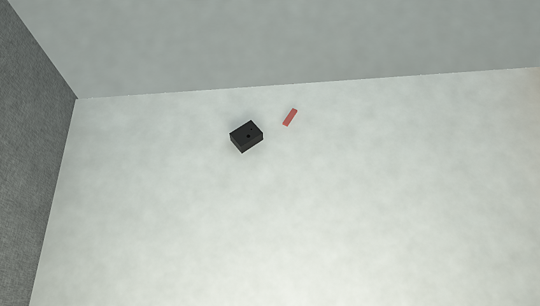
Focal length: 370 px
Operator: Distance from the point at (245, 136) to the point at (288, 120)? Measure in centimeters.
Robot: 14
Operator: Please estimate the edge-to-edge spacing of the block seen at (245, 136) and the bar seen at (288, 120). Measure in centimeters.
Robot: 8
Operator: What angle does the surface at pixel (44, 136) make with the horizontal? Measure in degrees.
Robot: 90
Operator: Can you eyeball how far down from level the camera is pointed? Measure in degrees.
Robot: 60
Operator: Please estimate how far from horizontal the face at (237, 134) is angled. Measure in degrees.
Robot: 0
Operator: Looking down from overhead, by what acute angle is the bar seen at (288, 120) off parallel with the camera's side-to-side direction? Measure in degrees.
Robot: 60
